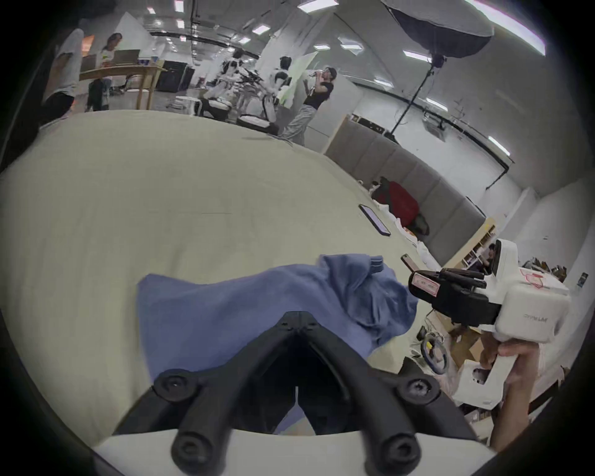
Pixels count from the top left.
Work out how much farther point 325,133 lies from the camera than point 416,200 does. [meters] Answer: 2.208 metres
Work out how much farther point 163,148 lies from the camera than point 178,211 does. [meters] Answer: 0.097 metres
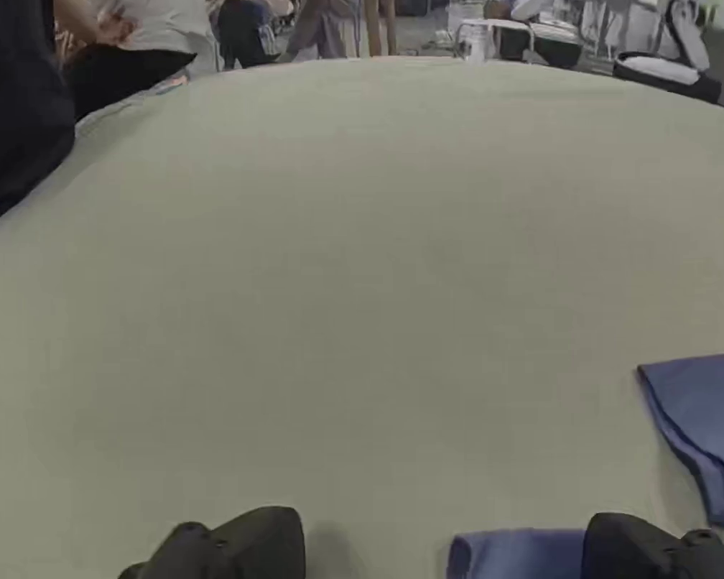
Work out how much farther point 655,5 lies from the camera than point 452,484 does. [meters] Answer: 1.708 metres
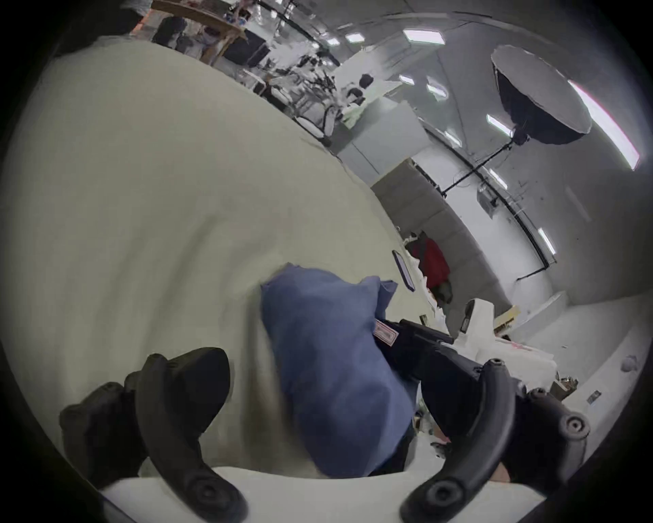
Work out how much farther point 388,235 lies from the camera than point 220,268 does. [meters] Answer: 0.647 metres
